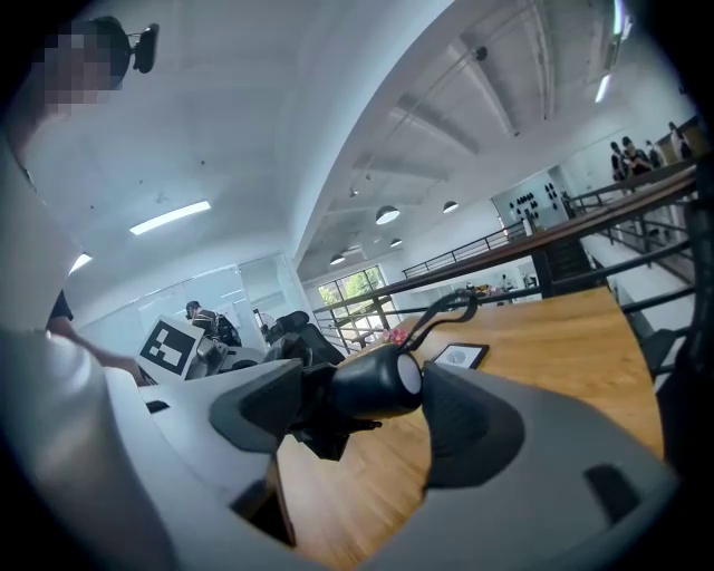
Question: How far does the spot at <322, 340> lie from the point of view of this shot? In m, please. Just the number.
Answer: 1.57

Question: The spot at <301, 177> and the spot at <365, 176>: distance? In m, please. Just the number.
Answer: 2.17

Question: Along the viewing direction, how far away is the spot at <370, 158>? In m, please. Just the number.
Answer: 3.18

